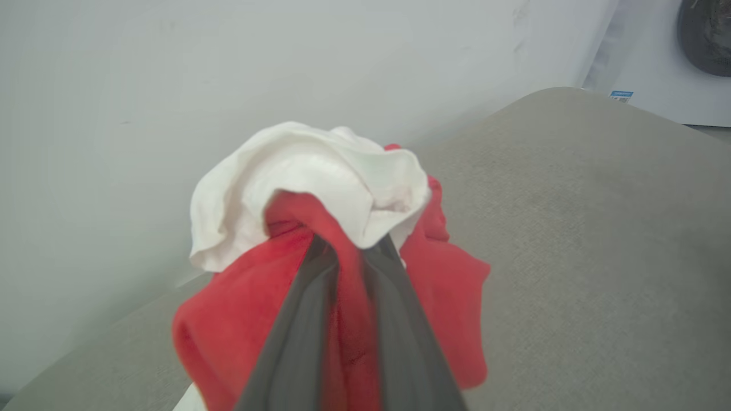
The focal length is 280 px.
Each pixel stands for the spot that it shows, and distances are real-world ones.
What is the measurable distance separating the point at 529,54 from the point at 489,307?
0.655m

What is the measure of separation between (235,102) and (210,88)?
37 mm

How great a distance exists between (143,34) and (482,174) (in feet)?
1.625

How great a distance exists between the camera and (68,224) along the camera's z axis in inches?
15.67

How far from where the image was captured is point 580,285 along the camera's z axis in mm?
294

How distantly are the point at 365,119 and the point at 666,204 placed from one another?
48.0 cm

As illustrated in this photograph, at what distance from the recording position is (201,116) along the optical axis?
0.407 m

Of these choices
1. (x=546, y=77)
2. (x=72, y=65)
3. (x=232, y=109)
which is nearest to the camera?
(x=72, y=65)

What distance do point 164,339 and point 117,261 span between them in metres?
0.263

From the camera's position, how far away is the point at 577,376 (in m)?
0.238

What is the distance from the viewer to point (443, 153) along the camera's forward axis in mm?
490

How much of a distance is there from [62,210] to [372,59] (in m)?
0.531

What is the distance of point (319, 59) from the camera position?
442mm

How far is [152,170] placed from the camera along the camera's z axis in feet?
1.364

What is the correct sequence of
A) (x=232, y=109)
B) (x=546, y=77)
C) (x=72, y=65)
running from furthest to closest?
(x=546, y=77), (x=232, y=109), (x=72, y=65)

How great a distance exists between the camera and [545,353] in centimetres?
25.3

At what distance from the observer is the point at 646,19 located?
74.2cm

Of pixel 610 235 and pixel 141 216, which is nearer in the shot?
pixel 610 235

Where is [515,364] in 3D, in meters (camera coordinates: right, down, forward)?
(0.138, 0.155, 0.249)

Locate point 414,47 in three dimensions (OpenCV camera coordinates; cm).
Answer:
(9.2, -27.4, 51.2)

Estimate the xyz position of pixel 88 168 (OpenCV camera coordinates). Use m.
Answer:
(-0.386, -0.038, 0.372)

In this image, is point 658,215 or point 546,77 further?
point 546,77
